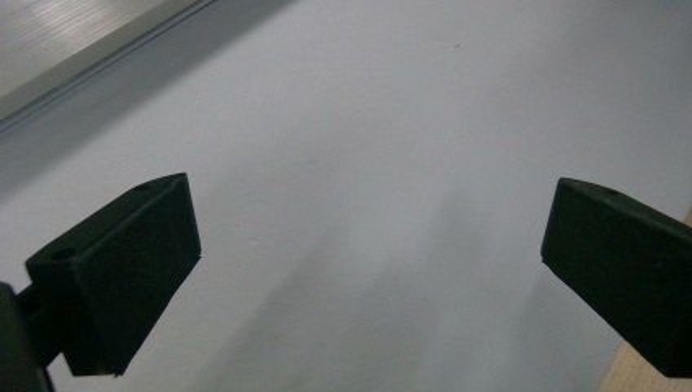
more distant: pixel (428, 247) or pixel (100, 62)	pixel (100, 62)
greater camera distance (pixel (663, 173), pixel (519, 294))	pixel (663, 173)
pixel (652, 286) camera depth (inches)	2.5
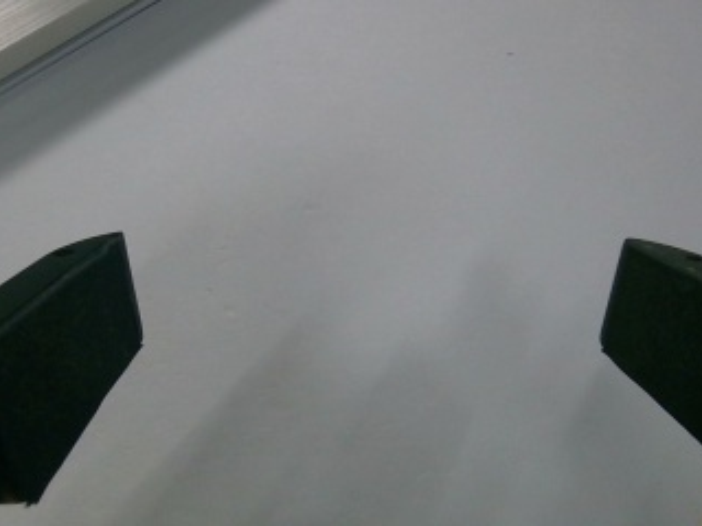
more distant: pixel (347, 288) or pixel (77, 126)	pixel (77, 126)
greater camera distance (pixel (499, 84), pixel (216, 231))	pixel (499, 84)
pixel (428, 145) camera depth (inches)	6.6
